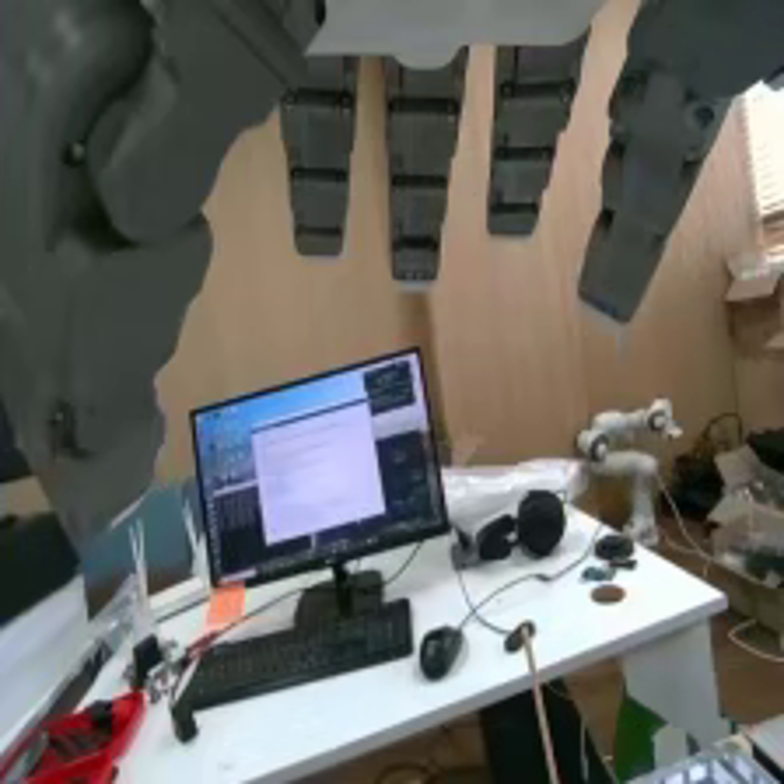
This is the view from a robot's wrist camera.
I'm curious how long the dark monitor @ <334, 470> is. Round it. 0.52 m
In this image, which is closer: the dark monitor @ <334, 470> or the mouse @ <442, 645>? the mouse
